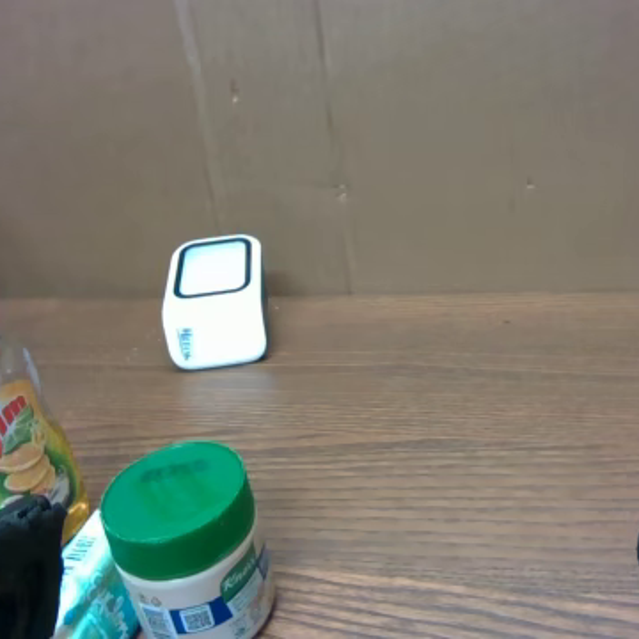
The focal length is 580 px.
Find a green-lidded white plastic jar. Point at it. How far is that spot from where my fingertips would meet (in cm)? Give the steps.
Where the fingertips would meet: at (364, 529), depth: about 9.5 cm
Green-lidded white plastic jar: at (180, 508), depth: about 25.1 cm
Ahead = object depth - fingertip depth = 25.1 - 9.5 = 15.6 cm
Right of the fingertips: about -8.1 cm
Down from the fingertips: about 4.9 cm
Total distance = sqrt(ahead^2 + right^2 + down^2) = sqrt(15.6^2 + (-8.1)^2 + 4.9^2) = 18.2 cm
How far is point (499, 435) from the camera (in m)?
0.404
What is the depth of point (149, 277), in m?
0.710
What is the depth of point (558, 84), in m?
0.526
